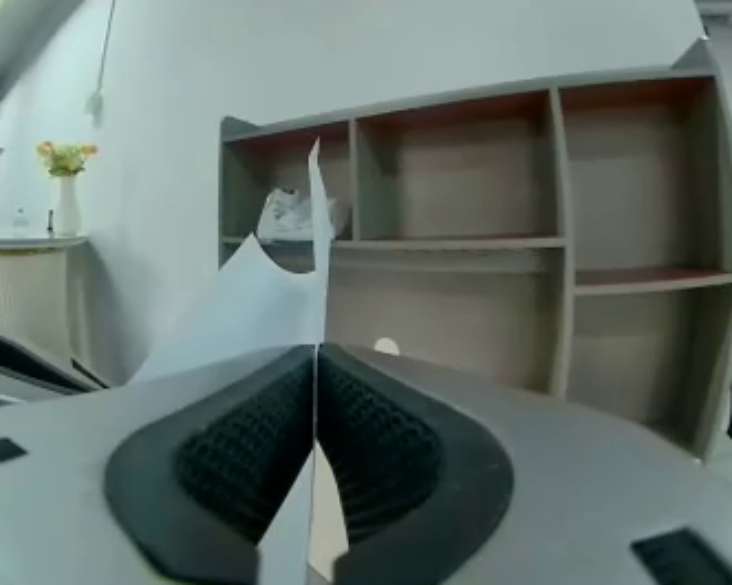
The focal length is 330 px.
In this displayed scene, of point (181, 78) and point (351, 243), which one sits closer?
point (351, 243)

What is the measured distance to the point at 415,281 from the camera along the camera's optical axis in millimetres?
650

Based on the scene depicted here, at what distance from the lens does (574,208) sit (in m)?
0.515

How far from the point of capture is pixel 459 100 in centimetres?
42.8

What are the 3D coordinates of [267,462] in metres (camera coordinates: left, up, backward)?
(0.026, -0.049, -0.092)

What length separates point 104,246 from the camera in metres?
1.087

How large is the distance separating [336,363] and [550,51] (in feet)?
2.126

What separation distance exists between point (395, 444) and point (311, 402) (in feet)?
0.127

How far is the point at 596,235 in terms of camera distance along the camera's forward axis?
513 millimetres

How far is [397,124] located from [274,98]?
35.1 cm

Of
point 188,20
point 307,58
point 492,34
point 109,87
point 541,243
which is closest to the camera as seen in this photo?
point 541,243

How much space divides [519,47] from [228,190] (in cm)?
64.7

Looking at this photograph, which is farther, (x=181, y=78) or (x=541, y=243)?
(x=181, y=78)

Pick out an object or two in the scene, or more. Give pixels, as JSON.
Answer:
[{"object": "sheet", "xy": [256, 283]}]

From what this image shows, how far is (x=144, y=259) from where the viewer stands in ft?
3.224

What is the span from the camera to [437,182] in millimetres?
592

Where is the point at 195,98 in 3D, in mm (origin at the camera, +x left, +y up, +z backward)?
(503, 549, -776)

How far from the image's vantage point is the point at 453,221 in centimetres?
59.8
